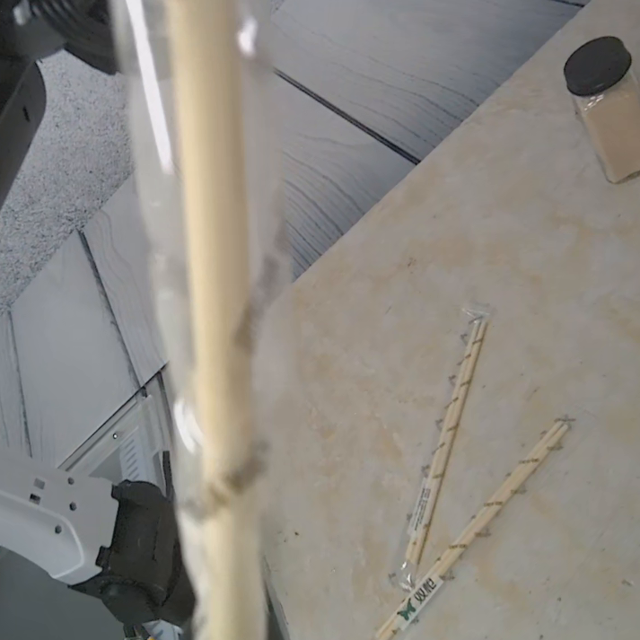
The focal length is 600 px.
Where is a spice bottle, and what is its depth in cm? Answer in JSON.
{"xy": [607, 94], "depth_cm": 43.7}
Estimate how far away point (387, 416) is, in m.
0.519
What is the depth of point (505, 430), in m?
0.445
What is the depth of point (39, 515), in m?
0.419
